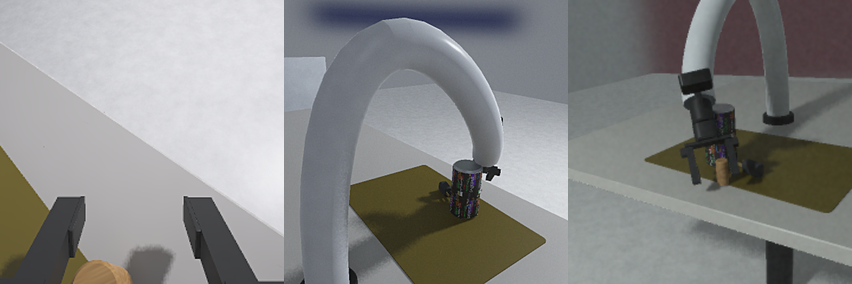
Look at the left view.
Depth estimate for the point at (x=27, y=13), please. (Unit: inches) 50.7 in.
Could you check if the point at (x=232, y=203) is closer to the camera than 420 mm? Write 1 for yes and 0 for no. 1
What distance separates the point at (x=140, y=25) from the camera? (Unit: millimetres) 1159 mm.
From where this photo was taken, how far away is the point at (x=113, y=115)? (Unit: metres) 0.957 m.
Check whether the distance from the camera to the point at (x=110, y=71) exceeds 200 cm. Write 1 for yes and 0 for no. 0
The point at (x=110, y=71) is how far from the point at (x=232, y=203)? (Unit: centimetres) 95.7 cm.
